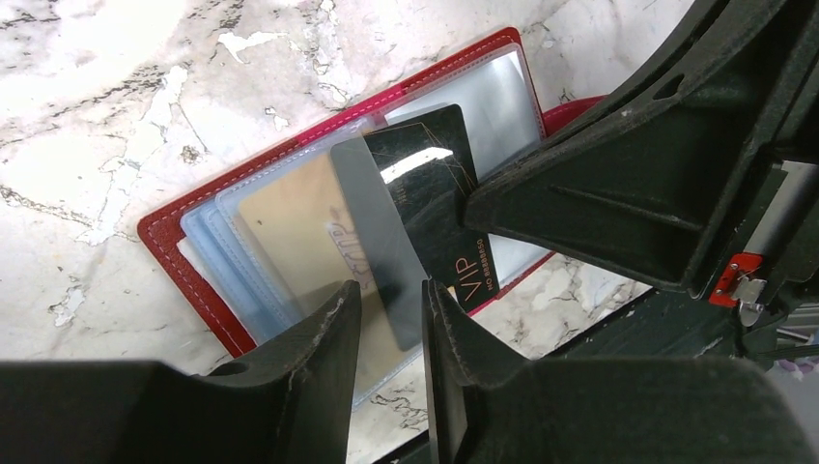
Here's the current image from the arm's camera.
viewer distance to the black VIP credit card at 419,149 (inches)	6
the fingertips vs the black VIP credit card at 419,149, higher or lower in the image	lower
